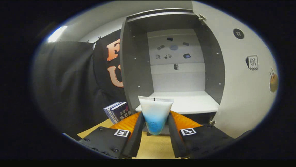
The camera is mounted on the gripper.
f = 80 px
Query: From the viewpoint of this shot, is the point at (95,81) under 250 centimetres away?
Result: yes
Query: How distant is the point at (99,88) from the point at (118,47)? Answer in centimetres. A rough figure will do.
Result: 71
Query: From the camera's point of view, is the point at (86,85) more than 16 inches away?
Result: yes
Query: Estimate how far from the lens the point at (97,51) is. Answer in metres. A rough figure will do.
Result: 1.00
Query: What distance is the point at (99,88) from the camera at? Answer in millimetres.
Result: 1089
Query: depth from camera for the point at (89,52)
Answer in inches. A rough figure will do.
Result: 39
